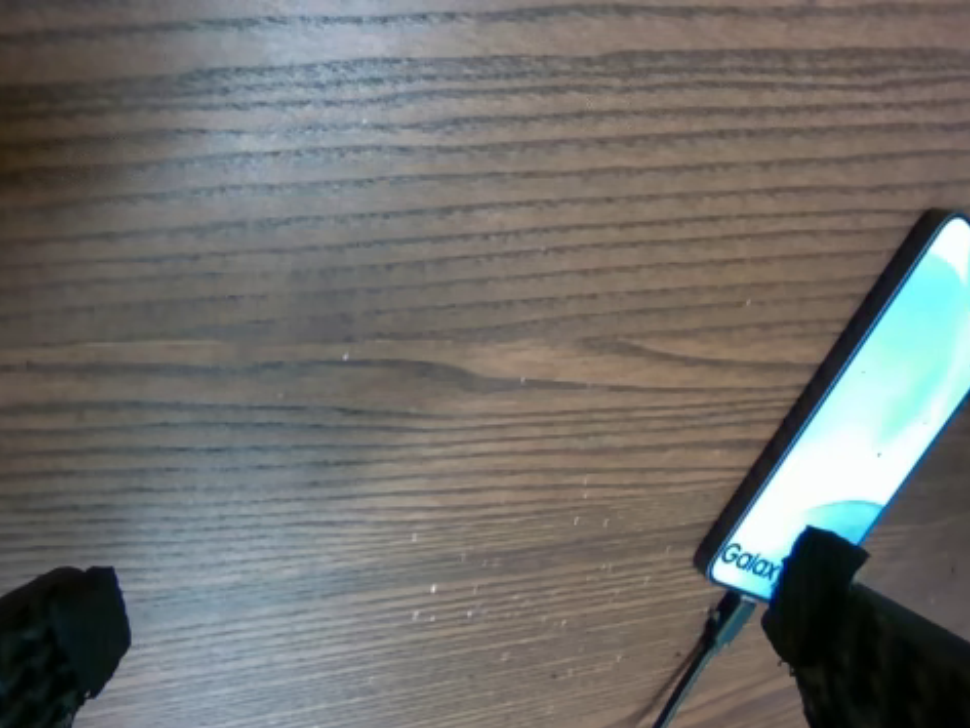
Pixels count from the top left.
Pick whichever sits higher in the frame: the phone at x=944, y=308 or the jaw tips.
the phone at x=944, y=308
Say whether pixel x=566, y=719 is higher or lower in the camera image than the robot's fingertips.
lower
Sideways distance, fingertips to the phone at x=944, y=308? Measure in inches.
7.5 inches right
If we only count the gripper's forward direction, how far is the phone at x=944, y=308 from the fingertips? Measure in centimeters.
15.6 centimeters
